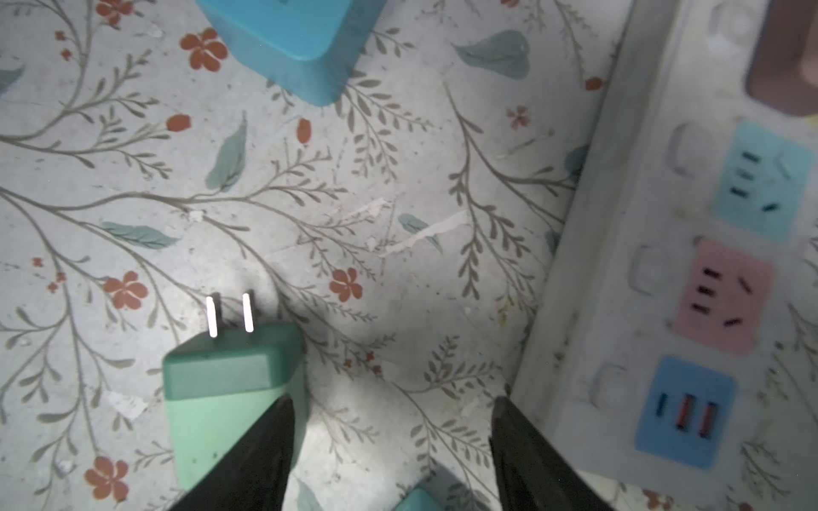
Which way should I jog the tool to line it up with the green plug at (222, 384), left or right?
left
In the wrist camera, up or down from the end effector centerline, how far is the white strip at (620, 310)? Give it in m.
up 0.023
Along the direction of approach, how far does the white strip at (620, 310) lie ahead of the tips? Give it in m.
0.020
Figure out whether the white strip at (620, 310) lies left or right of the hand.
right
